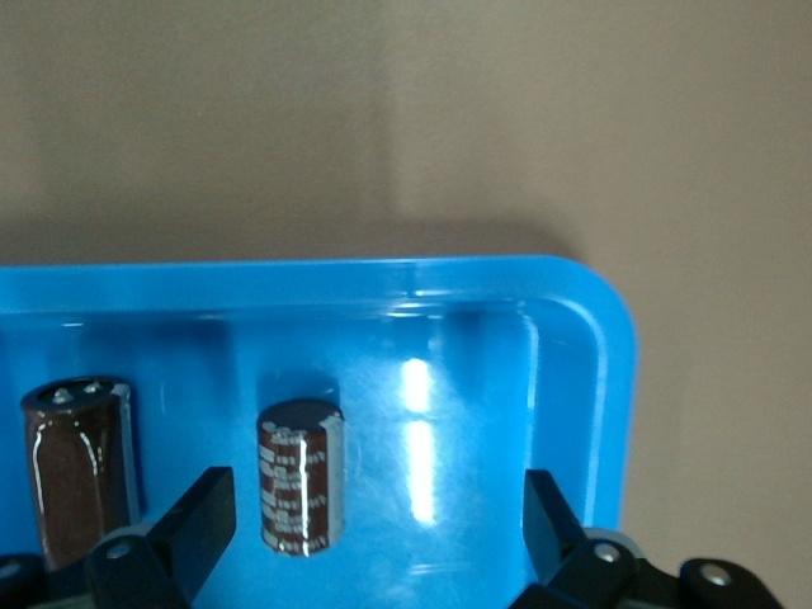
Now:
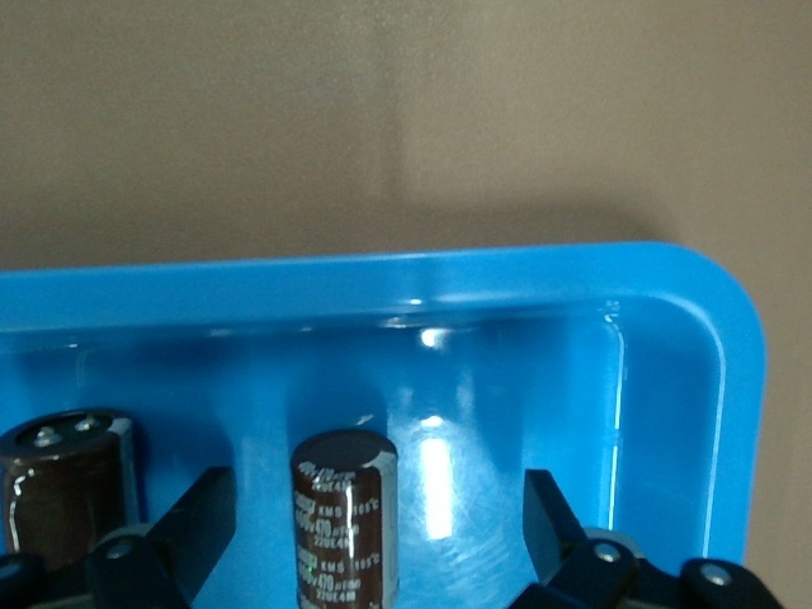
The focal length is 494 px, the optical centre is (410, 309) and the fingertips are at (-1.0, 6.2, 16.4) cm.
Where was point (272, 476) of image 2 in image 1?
[243, 435]
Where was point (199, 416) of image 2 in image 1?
[185, 384]
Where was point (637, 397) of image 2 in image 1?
[547, 378]
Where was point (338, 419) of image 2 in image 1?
[298, 390]
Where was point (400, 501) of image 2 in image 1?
[348, 458]
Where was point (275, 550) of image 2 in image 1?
[246, 496]
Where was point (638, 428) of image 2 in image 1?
[547, 403]
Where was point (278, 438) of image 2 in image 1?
[250, 404]
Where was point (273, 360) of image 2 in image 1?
[248, 341]
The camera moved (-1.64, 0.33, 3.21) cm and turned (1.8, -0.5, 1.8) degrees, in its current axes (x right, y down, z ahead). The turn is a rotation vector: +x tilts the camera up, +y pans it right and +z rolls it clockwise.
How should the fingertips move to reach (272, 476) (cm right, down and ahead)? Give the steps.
Match in image 1: (243, 435)
Lens distortion: small
Corrected for the turn = (243, 435) rotated by (-1.8, 0.5, -1.8) degrees = (251, 456)
Parallax in x = 251 - 272 = -21 px
Pixels from centre = 251 - 410 = -159 px
Depth = (focal length * move right - pixels from centre * move ahead) / parallax = (494 * (-1.64) - (-159) * 3.21) / (-21) = (-810.16 - (-510.39)) / (-21) = -299.77 / (-21) = 14.3 cm
Right of the camera = (x - centre x) * depth / focal length = (272 - 410) * 14.3 / 494 = -4.0 cm
Down from the camera = (y - centre y) * depth / focal length = (476 - 309) * 14.3 / 494 = 4.8 cm
Offset = (right, down, depth) - fingertips = (-4.0, 4.8, 14.3) - (-1.0, 6.2, 16.4) = (-3.0, -1.4, -2.1) cm
Between the fingers? maybe
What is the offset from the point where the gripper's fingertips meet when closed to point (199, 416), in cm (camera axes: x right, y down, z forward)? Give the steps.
Match in image 1: (185, 384)
Lens distortion: small
Corrected for the turn = (185, 384) rotated by (-1.8, 0.5, -1.8) degrees = (192, 407)
Parallax in y = 407 - 416 = -9 px, too small to triangulate
Estimated depth ≈ 14.6 cm
Right of the camera = (x - centre x) * depth / focal length = (199 - 410) * 14.6 / 494 = -6.2 cm
Down from the camera = (y - centre y) * depth / focal length = (416 - 309) * 14.6 / 494 = 3.2 cm
Offset = (right, down, depth) - fingertips = (-6.2, 3.2, 14.6) - (-1.0, 6.2, 16.4) = (-5.2, -3.0, -1.8) cm
Between the fingers? no
